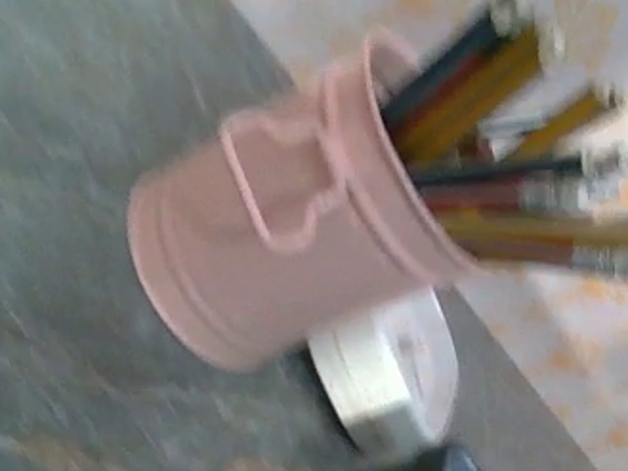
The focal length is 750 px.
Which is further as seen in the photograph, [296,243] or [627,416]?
[627,416]

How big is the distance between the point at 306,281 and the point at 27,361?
0.310 feet

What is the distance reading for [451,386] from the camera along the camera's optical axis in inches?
15.77

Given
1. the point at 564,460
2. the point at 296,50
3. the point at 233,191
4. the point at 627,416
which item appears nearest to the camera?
the point at 233,191

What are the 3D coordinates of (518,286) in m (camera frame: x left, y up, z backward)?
(-0.173, -0.043, -0.620)

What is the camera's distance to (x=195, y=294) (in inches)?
11.30

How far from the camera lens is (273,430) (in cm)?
32.1

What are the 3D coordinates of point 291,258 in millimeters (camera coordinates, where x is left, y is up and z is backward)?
(8, -8, -267)

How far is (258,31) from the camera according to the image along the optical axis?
1.611ft

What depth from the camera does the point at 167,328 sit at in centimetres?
29.4

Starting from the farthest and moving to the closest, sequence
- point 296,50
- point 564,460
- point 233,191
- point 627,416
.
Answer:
point 627,416, point 564,460, point 296,50, point 233,191

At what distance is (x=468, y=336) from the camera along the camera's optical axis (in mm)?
561

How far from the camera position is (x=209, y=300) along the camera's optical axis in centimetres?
28.6

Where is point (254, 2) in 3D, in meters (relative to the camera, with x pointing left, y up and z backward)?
(0.035, 0.143, -0.488)

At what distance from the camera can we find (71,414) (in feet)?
0.793

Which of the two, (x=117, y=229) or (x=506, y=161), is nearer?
(x=506, y=161)

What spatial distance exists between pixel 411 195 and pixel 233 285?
0.257 feet

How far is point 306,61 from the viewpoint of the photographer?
513 millimetres

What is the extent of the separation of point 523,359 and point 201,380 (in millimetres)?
450

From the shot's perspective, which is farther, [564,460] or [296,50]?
[564,460]

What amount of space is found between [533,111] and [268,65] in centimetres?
18.6

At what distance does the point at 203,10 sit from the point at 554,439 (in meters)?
0.455

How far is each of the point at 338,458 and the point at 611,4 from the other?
32.6 cm
